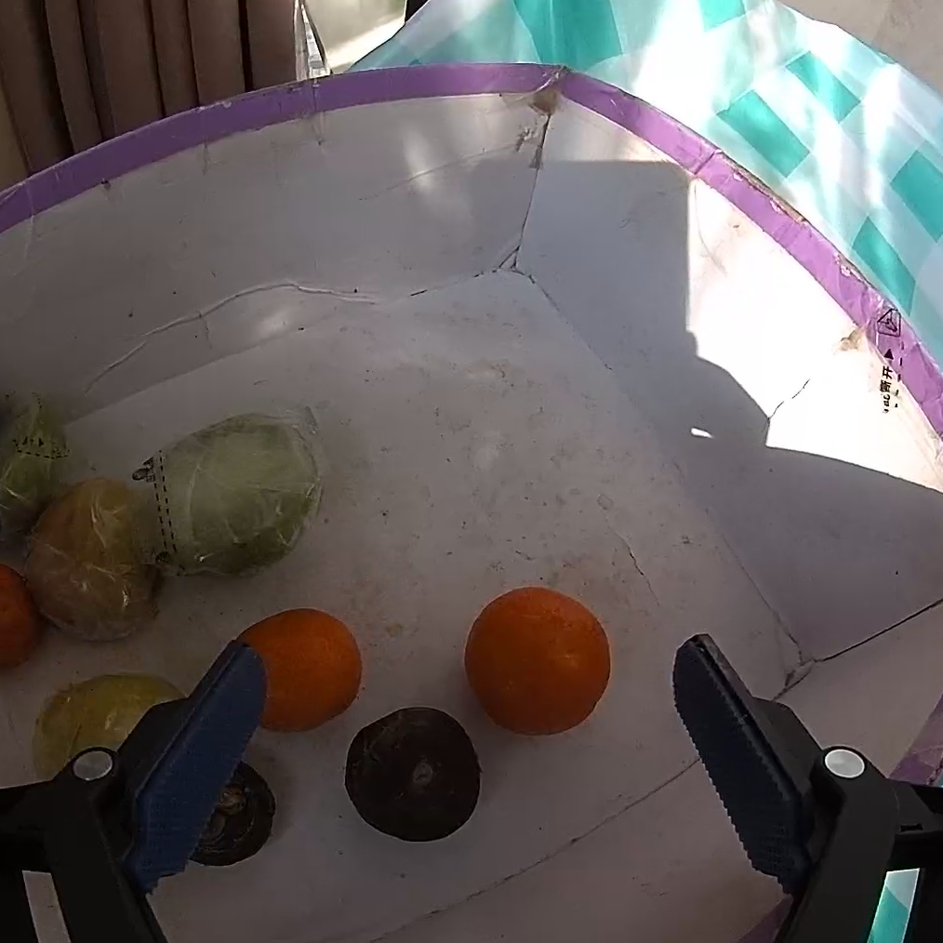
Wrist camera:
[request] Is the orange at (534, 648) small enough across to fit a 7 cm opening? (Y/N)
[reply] Y
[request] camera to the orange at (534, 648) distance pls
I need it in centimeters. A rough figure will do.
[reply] 16 cm
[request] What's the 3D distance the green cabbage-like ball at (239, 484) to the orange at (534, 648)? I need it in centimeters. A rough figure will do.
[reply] 10 cm
